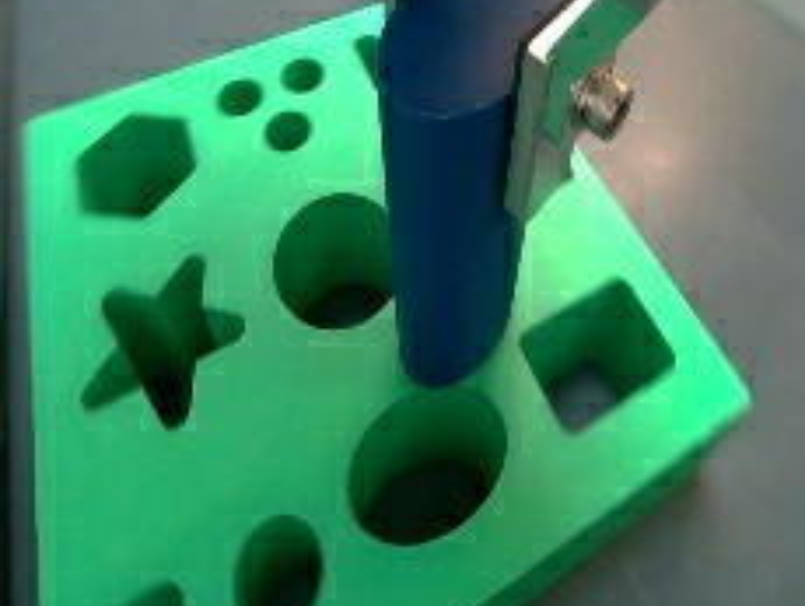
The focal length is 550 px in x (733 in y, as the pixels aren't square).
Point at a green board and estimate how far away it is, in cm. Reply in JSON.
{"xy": [239, 474], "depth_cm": 18.1}
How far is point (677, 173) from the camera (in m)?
0.329
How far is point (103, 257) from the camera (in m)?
0.222
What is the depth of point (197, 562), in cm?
16.8
